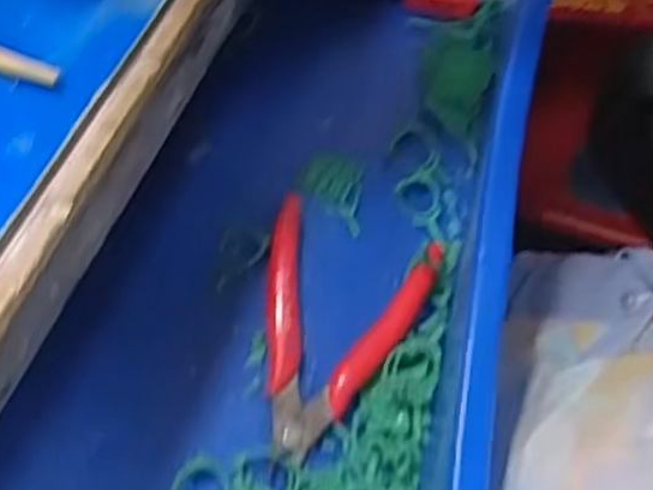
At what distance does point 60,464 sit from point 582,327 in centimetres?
22.4

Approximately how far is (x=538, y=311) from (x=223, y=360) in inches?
5.59

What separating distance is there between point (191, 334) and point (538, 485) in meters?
0.154

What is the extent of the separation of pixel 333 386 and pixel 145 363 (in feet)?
0.267

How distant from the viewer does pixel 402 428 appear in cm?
37.5

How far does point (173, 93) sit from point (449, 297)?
0.528 ft

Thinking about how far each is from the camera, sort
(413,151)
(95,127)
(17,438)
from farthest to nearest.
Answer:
(413,151) → (17,438) → (95,127)

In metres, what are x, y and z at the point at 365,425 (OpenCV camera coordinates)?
(0.015, 0.075, 0.378)

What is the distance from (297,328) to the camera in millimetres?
385

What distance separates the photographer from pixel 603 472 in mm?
305

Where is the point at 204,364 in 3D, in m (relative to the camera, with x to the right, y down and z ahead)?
(-0.054, 0.052, 0.387)

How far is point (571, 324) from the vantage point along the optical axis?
391mm

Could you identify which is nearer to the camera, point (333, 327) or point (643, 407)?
point (643, 407)

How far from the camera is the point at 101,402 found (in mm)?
371

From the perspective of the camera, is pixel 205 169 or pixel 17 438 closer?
pixel 17 438

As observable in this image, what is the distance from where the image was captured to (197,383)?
15.12 inches

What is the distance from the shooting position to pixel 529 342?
390 millimetres

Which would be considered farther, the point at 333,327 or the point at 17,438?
the point at 333,327

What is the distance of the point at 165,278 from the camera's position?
1.288ft

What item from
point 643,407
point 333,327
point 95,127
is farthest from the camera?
point 333,327

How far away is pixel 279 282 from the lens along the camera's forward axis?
394 millimetres

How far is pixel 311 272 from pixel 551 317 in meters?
0.105

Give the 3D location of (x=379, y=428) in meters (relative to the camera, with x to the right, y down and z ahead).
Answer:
(0.021, 0.076, 0.380)
